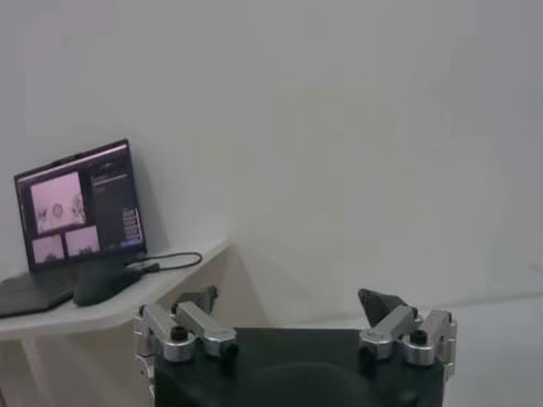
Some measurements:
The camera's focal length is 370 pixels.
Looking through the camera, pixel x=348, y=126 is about 668 mm away.
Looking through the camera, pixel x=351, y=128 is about 668 mm away.
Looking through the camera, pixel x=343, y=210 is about 692 mm away.
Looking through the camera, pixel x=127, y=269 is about 609 mm away.
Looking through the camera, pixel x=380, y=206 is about 669 mm away.
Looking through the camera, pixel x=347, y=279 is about 707 mm away.
